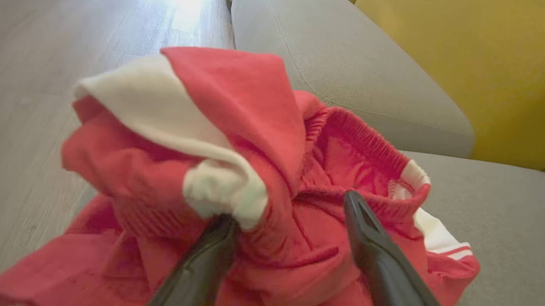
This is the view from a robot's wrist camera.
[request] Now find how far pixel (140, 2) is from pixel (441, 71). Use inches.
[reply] 54.6 inches
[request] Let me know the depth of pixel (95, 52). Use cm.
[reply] 90.1 centimetres
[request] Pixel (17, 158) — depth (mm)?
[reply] 562 millimetres
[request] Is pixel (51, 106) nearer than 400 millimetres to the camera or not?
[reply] no
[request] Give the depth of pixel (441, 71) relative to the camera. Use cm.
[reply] 75.4 centimetres
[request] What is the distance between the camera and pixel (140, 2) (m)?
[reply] 1.277 metres
